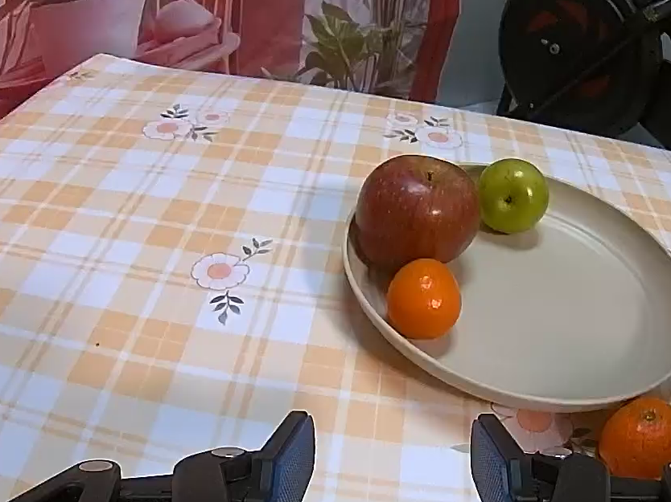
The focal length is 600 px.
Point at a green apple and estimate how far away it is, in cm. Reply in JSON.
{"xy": [513, 194], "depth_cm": 34.5}
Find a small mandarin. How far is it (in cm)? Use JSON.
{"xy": [423, 298], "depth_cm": 27.4}
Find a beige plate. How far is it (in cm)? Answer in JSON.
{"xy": [570, 327], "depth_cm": 31.2}
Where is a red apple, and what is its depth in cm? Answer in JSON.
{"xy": [417, 221], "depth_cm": 29.0}
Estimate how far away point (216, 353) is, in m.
0.273
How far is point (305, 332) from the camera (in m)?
0.291
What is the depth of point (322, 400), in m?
0.261
